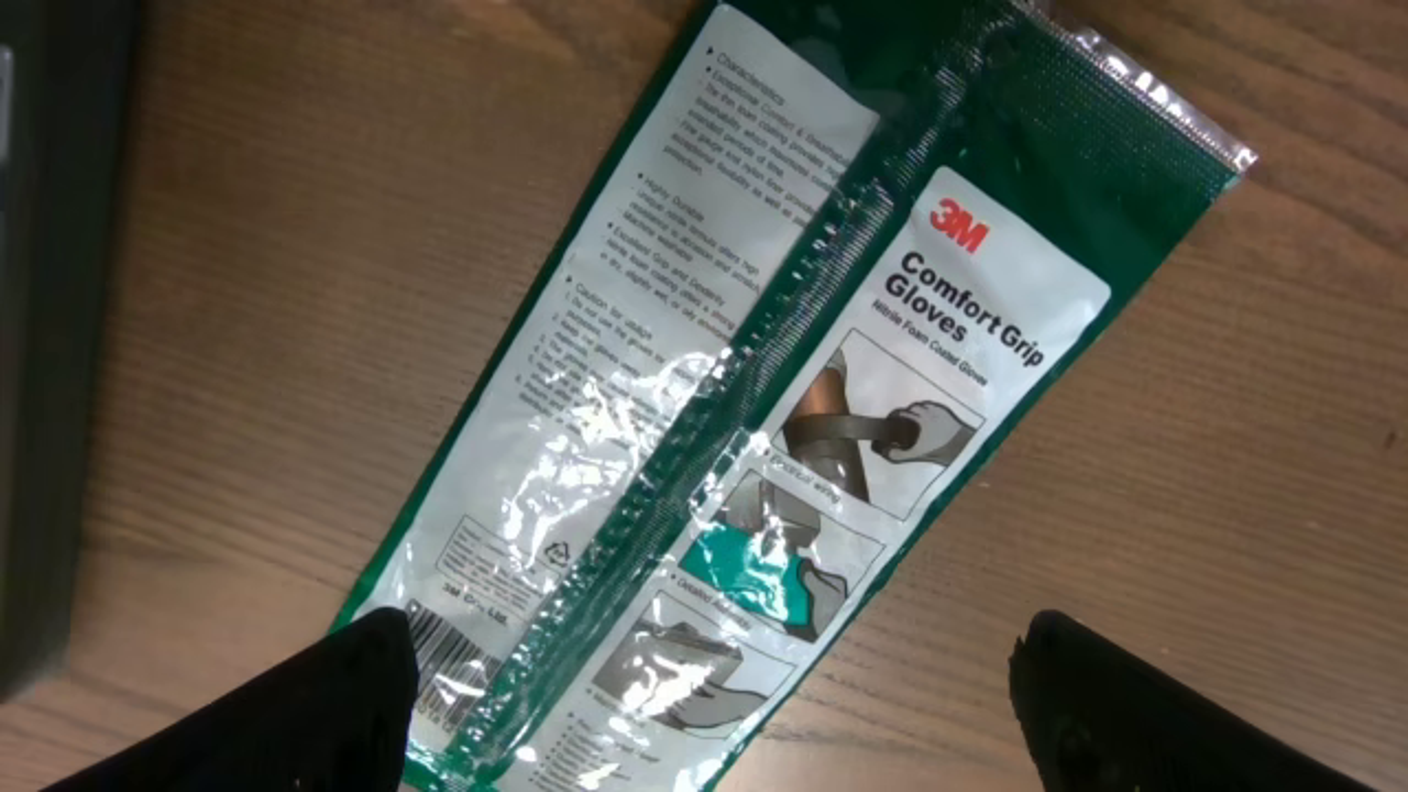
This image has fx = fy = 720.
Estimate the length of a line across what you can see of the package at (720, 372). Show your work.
Physical span ≈ 13.0 cm
Opposite edges: (564, 237), (913, 539)
Span in pixels = sqrt((913 - 564)^2 + (539 - 237)^2) = 462 px
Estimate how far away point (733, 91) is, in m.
0.18
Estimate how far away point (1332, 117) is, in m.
0.18
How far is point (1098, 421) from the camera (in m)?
0.21
